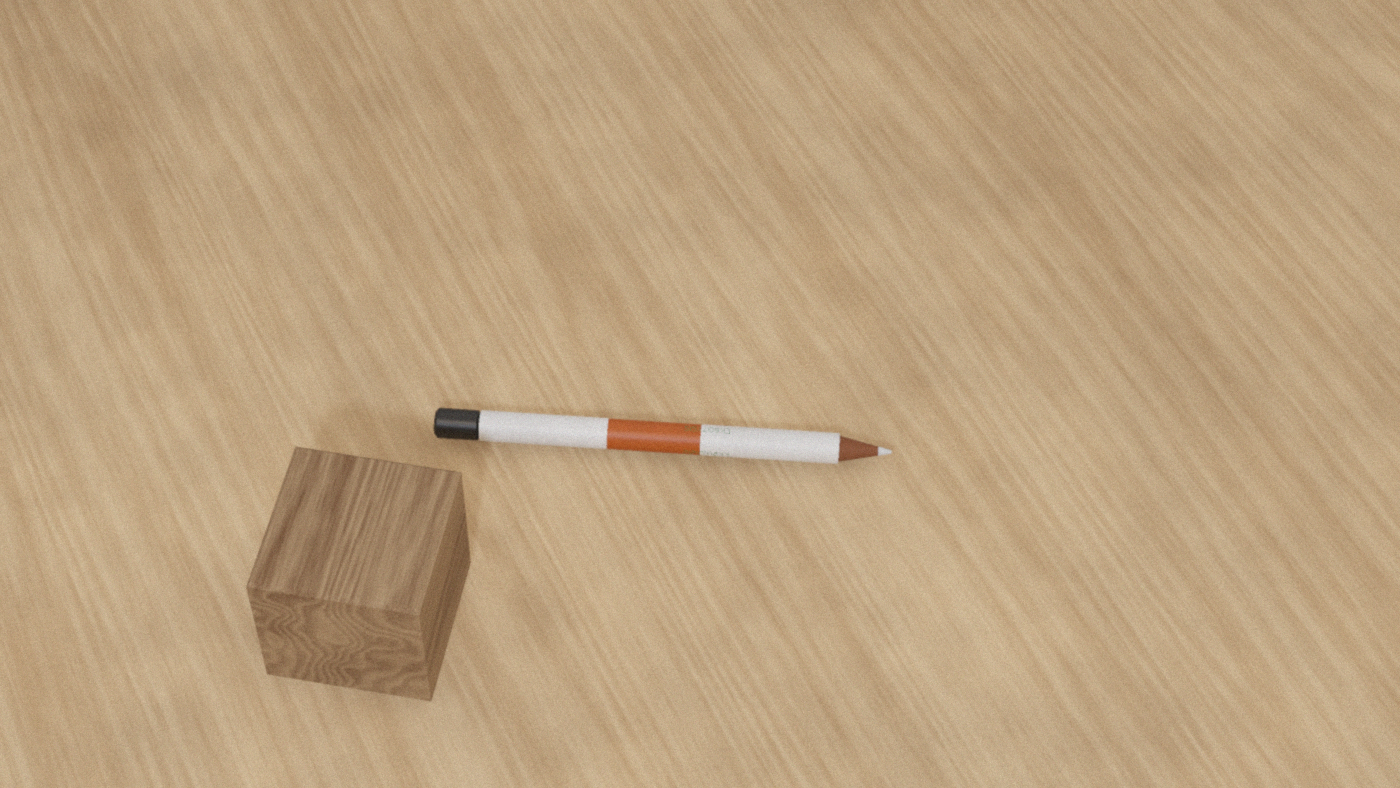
Depth estimate for the cube at pixel column 361, row 573, please. 67.6 cm
What depth would a depth sensor at the camera report for the spot at pixel column 469, row 711? 70.6 cm
How far back from the lens is the spot at pixel column 324, row 579? 67.4 cm
Does the gap between the lens and the pen at pixel column 650, row 436 exceed 150 cm? No
Find the distance between the spot at pixel column 557, row 695 and the camera. 71.0 cm
What's the distance from my viewpoint to the spot at pixel column 496, row 252? 81.5 cm
